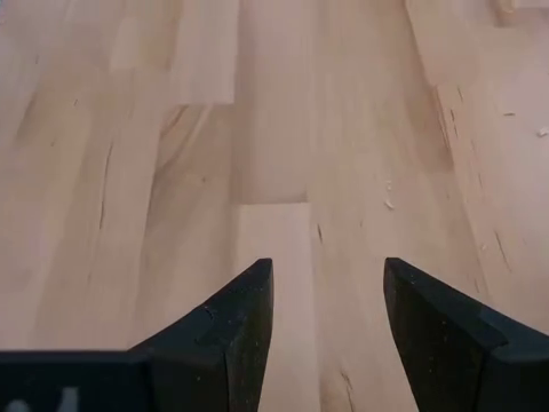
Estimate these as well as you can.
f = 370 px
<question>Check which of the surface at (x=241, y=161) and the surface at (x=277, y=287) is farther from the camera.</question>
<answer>surface at (x=241, y=161)</answer>
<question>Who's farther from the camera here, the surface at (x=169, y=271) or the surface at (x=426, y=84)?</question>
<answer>surface at (x=426, y=84)</answer>
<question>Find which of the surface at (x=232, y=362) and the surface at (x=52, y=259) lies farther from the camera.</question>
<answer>surface at (x=52, y=259)</answer>
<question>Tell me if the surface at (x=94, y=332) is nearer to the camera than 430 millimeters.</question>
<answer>Yes</answer>
